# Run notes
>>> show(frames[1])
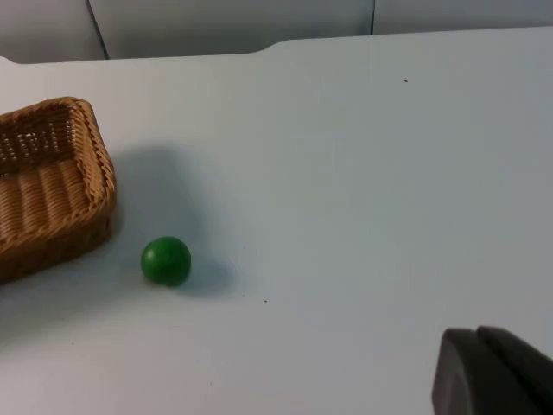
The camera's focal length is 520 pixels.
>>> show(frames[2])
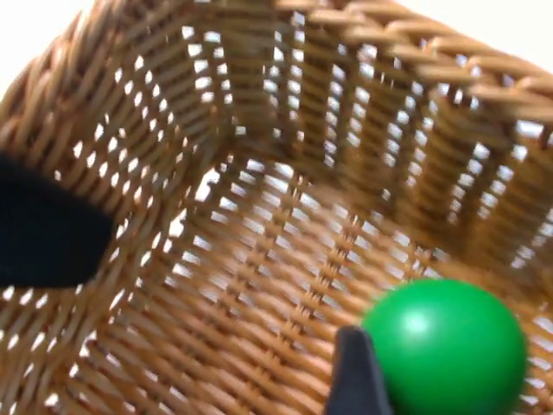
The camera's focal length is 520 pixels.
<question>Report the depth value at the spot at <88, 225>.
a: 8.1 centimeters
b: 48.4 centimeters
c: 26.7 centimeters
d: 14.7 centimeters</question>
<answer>d</answer>
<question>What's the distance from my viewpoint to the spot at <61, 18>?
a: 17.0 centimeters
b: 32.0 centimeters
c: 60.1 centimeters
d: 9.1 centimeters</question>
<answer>b</answer>
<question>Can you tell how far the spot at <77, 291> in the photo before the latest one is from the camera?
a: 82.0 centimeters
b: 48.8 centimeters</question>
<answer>b</answer>
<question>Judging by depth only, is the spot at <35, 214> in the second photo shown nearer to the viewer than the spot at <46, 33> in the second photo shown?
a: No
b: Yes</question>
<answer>b</answer>
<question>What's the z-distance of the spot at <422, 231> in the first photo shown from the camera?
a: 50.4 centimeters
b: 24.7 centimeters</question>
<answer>a</answer>
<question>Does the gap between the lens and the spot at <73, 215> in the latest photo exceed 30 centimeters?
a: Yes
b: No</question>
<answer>b</answer>
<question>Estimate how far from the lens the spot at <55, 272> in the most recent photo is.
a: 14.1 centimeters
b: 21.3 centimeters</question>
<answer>a</answer>
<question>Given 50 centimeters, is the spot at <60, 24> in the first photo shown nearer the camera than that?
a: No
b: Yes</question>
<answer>a</answer>
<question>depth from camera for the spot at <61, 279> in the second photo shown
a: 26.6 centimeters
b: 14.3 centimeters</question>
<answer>b</answer>
